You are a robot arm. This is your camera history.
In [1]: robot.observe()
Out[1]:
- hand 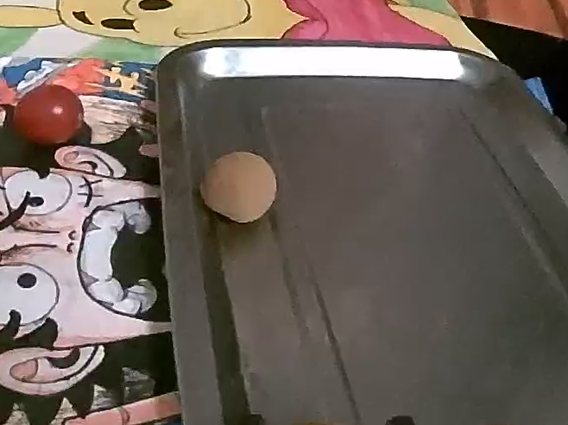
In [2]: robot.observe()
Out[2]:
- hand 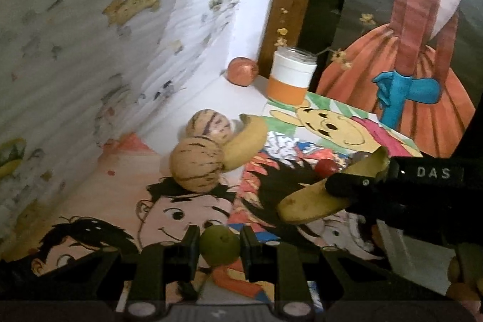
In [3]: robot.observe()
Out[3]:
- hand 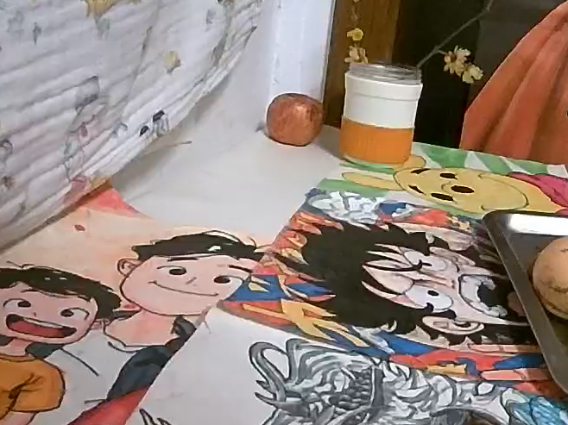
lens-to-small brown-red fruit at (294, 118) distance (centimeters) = 70.4
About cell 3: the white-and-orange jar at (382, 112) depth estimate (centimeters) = 65.5
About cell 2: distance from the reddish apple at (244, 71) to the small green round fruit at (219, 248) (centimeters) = 44.4
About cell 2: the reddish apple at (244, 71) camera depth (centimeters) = 50.5
